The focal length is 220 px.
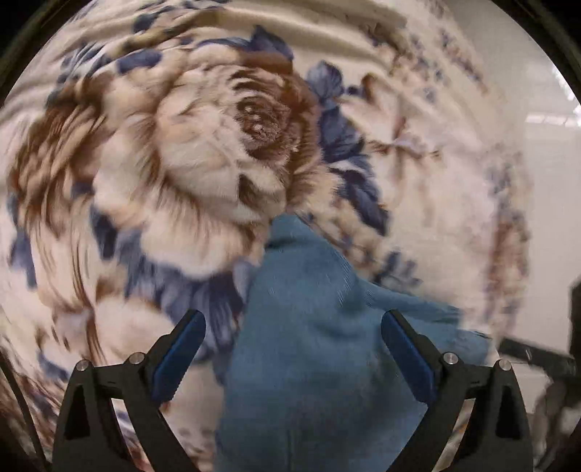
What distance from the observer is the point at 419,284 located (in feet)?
0.687

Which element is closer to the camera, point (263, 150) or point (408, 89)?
point (263, 150)

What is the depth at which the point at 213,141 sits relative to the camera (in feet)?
0.493

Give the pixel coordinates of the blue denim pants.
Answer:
(309, 345)

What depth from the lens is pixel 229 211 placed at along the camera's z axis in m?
0.157

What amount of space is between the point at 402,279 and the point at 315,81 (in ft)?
0.715

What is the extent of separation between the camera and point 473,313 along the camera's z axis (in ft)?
0.826

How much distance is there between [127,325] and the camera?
13.0 cm

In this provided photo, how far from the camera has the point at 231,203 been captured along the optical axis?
0.157 metres

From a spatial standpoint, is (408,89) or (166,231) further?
(408,89)

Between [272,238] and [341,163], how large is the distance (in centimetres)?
9.0

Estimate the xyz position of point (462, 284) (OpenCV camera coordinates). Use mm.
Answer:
(235, 52, 237)

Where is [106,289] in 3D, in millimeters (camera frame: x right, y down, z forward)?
(-141, 33, 125)

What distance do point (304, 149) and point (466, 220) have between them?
245 mm

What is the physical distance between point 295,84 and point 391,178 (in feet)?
0.436

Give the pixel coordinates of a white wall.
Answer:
(552,182)

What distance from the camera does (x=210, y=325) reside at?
15.2 centimetres

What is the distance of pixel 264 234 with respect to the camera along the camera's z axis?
0.168 metres

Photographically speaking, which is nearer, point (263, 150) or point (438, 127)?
point (263, 150)
